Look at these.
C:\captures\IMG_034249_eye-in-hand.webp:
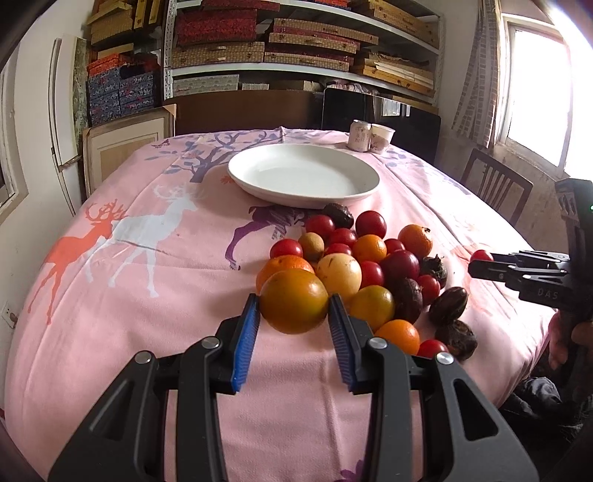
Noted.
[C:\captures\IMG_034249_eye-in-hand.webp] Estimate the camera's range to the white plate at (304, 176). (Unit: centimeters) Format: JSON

{"answer_cm": 40.2}

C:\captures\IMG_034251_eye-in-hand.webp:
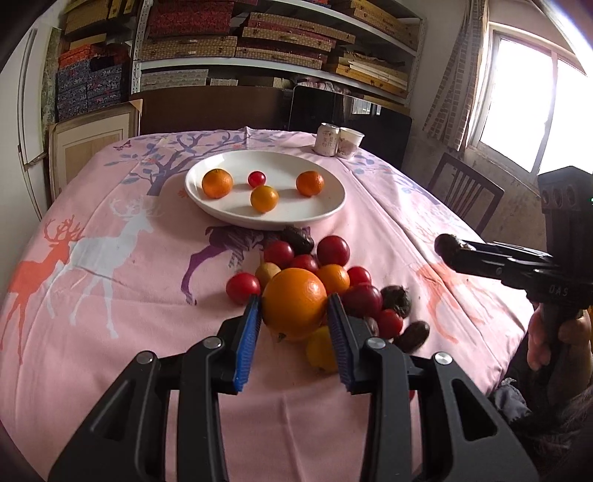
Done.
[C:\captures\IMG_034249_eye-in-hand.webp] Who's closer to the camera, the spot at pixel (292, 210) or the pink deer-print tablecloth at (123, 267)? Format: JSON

{"answer": "pink deer-print tablecloth at (123, 267)"}

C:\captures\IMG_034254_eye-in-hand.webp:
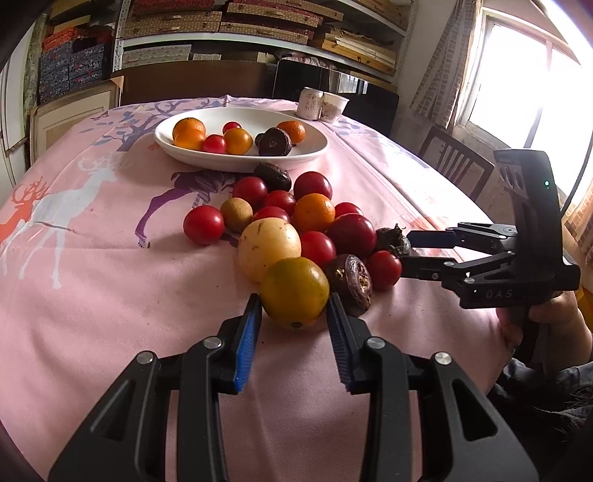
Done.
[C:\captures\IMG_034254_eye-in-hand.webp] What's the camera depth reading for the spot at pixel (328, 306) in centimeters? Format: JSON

{"answer_cm": 11.3}

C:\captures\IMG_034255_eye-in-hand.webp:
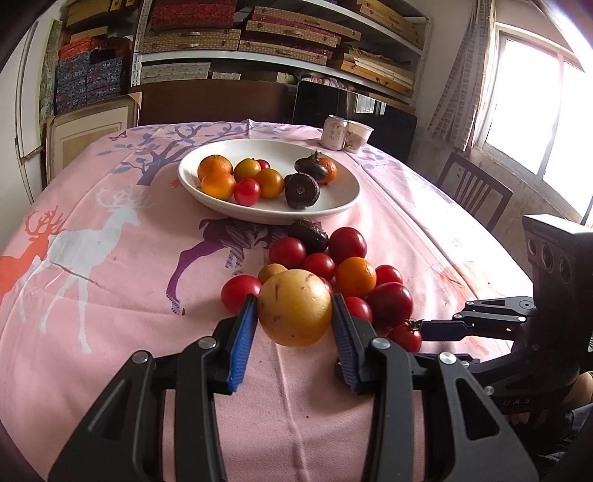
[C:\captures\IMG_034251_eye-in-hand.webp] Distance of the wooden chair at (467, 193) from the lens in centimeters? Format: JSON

{"answer_cm": 79.4}

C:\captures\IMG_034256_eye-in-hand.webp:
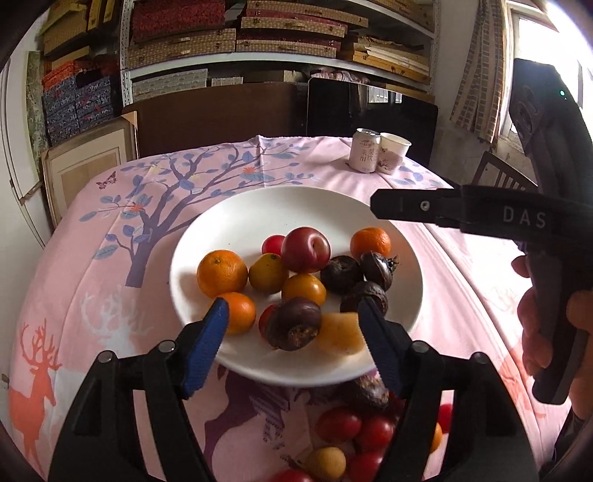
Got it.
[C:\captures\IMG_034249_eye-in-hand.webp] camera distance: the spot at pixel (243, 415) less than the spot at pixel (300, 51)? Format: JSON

{"answer": true}

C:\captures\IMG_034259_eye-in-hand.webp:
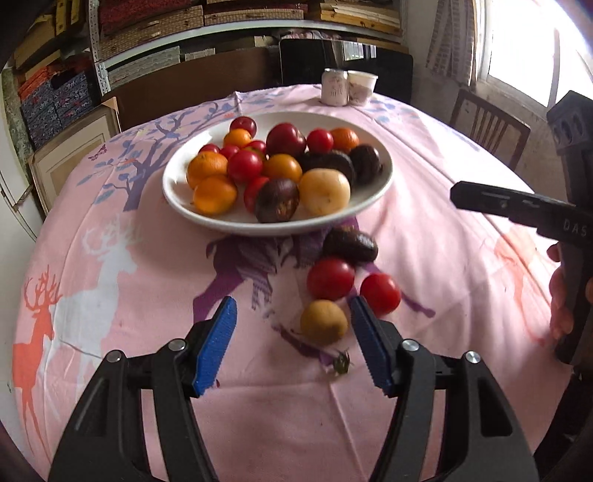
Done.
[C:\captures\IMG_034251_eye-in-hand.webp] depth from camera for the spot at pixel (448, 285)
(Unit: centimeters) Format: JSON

{"answer_cm": 27.1}

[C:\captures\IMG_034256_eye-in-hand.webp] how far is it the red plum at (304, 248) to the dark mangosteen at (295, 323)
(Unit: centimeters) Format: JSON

{"answer_cm": 6.2}

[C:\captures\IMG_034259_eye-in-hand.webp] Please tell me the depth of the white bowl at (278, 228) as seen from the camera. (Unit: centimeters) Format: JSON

{"answer_cm": 15.5}

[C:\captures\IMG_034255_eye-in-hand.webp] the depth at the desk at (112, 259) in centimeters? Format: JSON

{"answer_cm": 16.6}

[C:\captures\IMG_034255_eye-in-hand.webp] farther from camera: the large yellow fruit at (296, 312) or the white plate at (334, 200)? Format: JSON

{"answer": "white plate"}

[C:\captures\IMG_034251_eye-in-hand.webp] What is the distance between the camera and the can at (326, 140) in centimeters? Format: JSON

{"answer_cm": 58.8}

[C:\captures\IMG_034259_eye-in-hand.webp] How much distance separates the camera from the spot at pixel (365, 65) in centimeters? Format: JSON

{"answer_cm": 100.8}

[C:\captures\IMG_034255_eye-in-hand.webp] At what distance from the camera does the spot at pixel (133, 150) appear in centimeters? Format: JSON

{"answer_cm": 37.1}

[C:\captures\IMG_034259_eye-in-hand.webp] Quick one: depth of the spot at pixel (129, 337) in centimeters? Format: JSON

{"answer_cm": 13.1}

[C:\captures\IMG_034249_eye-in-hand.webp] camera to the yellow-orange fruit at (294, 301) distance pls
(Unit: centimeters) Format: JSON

{"answer_cm": 10.4}

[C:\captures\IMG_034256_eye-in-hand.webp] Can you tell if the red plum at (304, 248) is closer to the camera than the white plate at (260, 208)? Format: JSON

{"answer": true}

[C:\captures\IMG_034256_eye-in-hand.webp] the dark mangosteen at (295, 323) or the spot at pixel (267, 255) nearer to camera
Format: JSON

{"answer": "dark mangosteen at (295, 323)"}

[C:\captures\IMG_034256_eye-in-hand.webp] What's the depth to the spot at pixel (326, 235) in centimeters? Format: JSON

{"answer_cm": 28.8}

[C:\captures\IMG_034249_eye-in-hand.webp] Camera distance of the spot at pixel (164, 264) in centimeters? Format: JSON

{"answer_cm": 21.0}

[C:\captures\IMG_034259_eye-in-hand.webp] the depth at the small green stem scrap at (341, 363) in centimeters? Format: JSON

{"answer_cm": 12.5}

